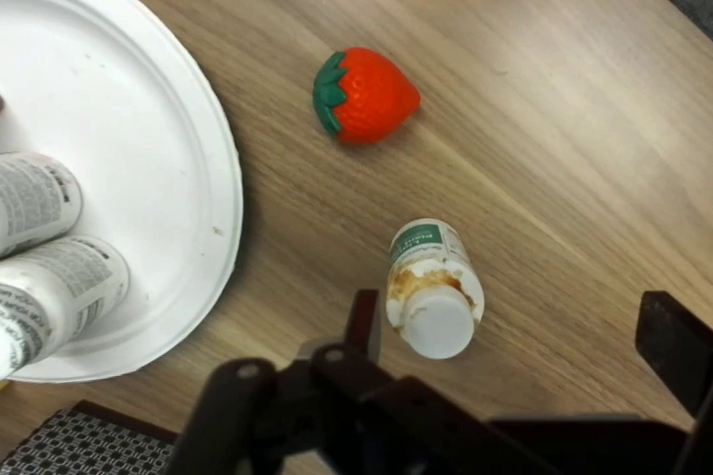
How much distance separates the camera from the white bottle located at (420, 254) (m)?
0.21 m from the camera.
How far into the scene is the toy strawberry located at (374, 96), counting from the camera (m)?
I'd say 0.21 m.
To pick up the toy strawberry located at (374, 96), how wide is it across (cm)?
Just about 4 cm.
